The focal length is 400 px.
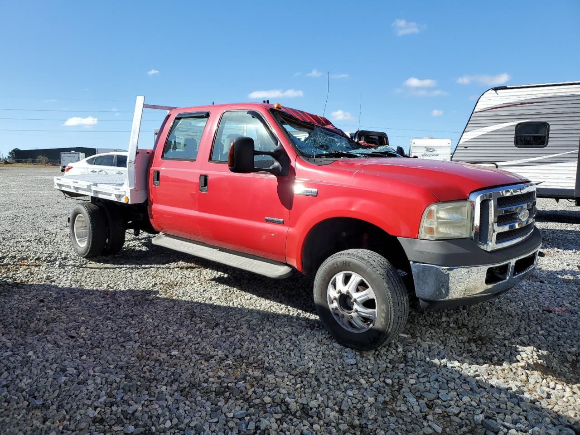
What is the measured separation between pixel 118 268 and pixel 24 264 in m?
1.24

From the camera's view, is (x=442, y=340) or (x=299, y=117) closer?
(x=442, y=340)

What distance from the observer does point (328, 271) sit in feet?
10.8

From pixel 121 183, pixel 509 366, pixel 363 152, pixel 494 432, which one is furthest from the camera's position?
pixel 121 183

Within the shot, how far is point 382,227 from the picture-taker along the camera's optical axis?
2.98m

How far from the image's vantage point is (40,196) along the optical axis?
14602mm

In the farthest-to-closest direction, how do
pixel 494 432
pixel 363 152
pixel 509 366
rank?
pixel 363 152 > pixel 509 366 > pixel 494 432

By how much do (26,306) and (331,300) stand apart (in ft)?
9.61

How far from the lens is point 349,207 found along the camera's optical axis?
10.3ft

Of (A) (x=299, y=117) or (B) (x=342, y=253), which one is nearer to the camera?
(B) (x=342, y=253)

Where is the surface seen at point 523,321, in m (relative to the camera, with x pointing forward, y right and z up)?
(3.77, 2.20, -0.98)

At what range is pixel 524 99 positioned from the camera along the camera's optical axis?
913 centimetres

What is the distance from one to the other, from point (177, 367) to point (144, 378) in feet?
0.78

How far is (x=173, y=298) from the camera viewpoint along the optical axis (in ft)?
13.9

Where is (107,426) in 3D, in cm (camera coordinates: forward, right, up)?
(226, -103, -118)

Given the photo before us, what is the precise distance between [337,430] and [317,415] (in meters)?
0.17

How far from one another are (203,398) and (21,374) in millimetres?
1267

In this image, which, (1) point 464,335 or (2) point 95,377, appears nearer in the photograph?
(2) point 95,377

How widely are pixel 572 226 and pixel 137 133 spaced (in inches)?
383

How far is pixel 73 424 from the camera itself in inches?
88.5

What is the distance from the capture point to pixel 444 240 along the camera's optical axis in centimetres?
282

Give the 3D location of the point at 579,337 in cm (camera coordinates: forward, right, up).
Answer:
(346, 250, -104)

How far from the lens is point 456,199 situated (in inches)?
111
